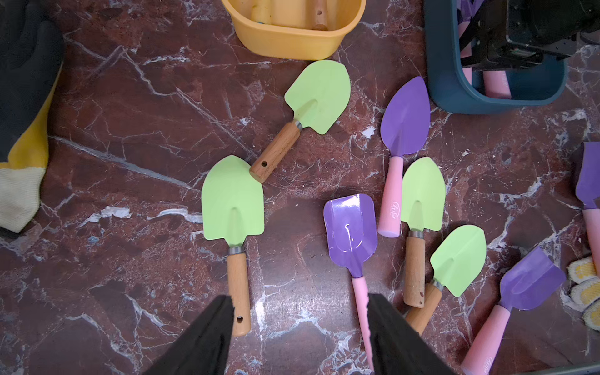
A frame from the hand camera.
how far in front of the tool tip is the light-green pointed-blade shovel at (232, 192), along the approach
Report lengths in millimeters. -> 171 millimeters
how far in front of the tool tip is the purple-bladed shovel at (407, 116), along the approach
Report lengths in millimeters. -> 249 millimeters
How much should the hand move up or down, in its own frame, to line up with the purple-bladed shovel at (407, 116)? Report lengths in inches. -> Up: 1.4 inches
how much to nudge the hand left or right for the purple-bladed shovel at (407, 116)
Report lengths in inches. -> Right: 6.2 inches
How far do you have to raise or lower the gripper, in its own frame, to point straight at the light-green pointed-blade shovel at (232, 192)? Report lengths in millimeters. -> Down: 37 millimeters
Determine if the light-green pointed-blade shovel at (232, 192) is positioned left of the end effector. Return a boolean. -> True
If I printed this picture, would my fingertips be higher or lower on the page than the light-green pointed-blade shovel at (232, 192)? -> Lower
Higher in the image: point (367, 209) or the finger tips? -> Point (367, 209)
